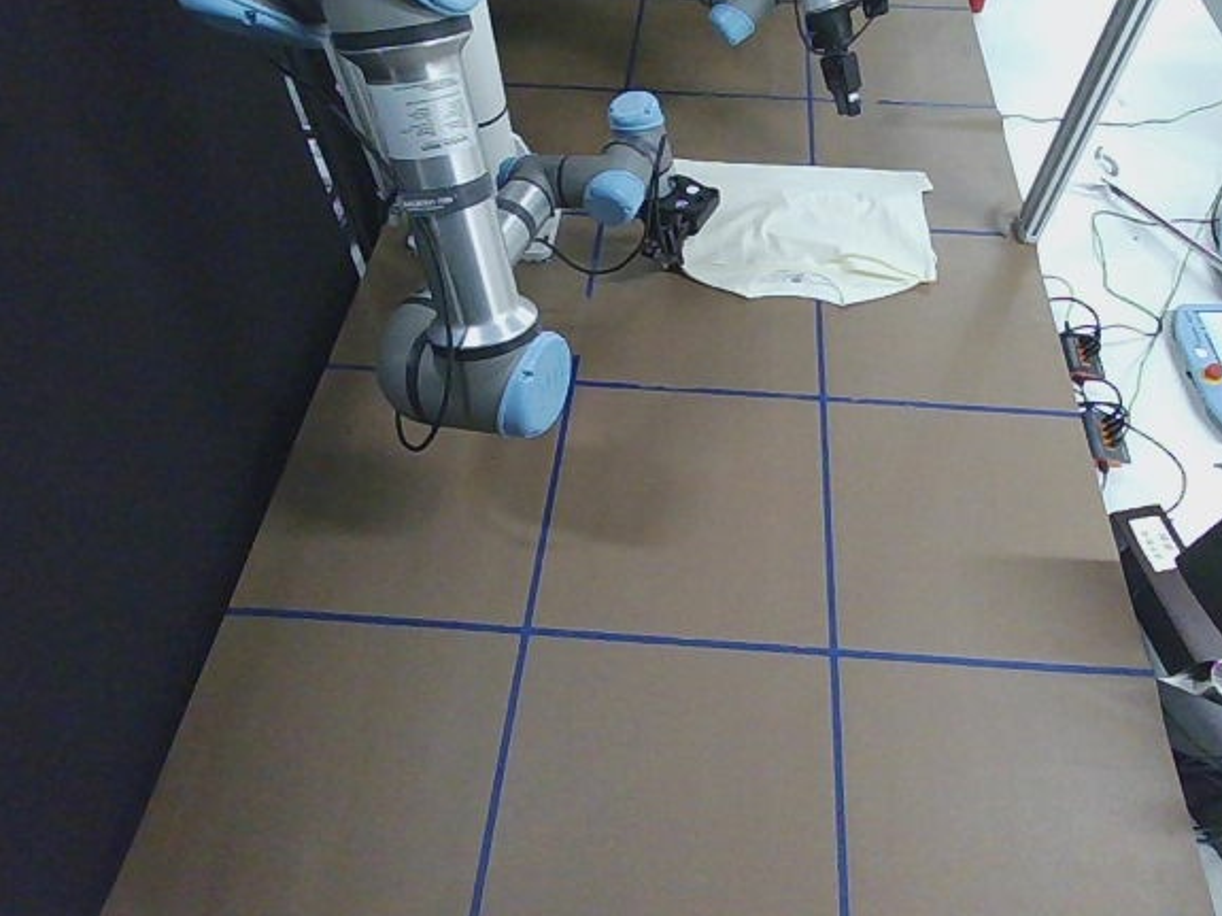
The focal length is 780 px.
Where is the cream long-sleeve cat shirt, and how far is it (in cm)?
(834, 234), 144.2 cm
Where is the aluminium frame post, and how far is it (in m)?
(1138, 5), 1.074 m
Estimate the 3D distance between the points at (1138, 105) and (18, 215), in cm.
211.7
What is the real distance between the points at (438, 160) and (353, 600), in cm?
62.5
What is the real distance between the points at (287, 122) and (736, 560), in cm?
92.3
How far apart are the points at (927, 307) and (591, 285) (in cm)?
58.2
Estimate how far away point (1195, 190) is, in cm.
168.1
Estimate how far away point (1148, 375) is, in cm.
138.8
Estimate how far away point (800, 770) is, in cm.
92.8
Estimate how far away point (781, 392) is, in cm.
124.0
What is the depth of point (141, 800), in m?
0.914
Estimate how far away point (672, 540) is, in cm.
109.1
